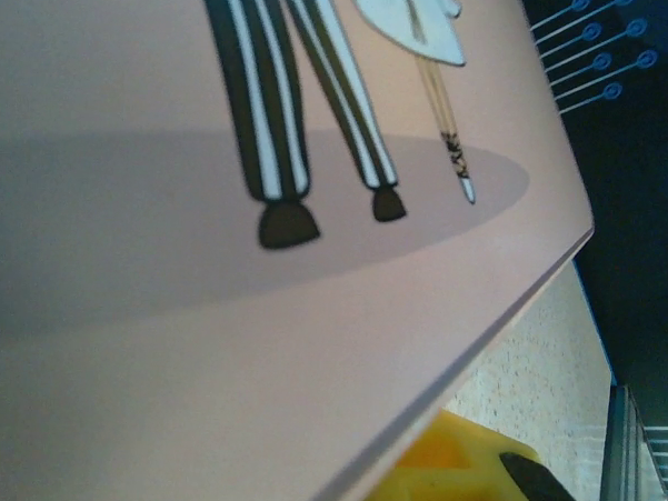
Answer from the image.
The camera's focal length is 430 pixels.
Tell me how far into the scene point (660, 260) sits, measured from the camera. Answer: approx. 52.1 cm
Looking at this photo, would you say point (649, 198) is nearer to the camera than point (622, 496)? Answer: no
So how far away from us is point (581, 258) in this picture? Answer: approx. 56.9 cm
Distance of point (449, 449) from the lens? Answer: approx. 6.9 cm
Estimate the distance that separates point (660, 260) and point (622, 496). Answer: approx. 27.1 cm
